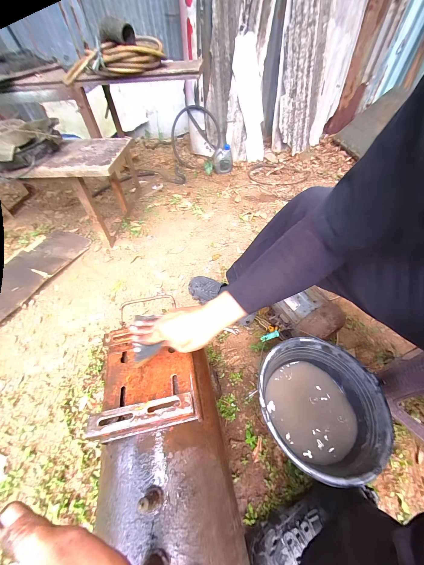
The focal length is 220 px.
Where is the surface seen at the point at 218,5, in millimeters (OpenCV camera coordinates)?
(30, -1289, 1027)

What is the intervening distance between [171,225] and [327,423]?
3.540 ft

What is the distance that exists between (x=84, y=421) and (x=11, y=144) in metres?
0.895

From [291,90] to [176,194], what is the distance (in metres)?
0.917

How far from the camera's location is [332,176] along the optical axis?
1.393 metres

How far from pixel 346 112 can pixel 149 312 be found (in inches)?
69.53

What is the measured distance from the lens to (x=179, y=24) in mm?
1242

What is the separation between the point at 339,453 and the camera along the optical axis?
1.619ft

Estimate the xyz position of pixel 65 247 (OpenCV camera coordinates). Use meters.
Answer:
(-0.709, -0.168, 1.070)

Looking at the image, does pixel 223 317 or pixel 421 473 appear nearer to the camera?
pixel 223 317

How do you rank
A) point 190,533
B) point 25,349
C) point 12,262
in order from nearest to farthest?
1. point 190,533
2. point 25,349
3. point 12,262

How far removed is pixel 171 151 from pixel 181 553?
1.990 meters

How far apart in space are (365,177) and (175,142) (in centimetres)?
185.8

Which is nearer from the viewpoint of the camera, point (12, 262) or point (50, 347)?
point (50, 347)

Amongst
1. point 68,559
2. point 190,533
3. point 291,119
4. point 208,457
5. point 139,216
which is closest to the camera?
point 68,559

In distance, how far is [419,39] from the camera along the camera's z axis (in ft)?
3.502

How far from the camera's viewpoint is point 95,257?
41.75 inches

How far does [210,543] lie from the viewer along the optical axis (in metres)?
0.308

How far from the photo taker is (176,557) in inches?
11.33

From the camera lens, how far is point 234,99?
141.5cm

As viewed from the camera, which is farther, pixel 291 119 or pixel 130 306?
pixel 291 119

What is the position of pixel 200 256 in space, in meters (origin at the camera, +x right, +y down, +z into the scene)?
(-0.055, -0.124, 1.073)

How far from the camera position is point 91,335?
2.682ft
